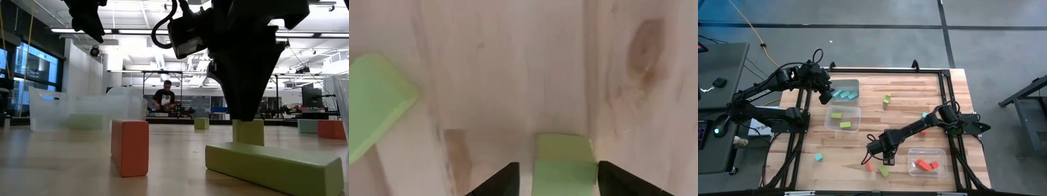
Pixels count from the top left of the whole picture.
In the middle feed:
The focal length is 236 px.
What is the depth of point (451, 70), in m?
0.124
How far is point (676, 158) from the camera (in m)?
0.137
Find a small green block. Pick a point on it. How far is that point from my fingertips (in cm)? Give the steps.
Where the fingertips would meet: pixel (562, 170), depth ≈ 10.9 cm
Small green block: pixel (562, 174), depth ≈ 10.6 cm
Ahead = object depth − fingertip depth = 10.6 − 10.9 = -0.3 cm
Right of the fingertips ≈ 0.0 cm
Down from the fingertips ≈ 0.1 cm
Distance = √(ahead² + right² + down²) = √((-0.3)² + 0.0² + 0.1²) = 0.3 cm
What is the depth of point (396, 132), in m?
0.139
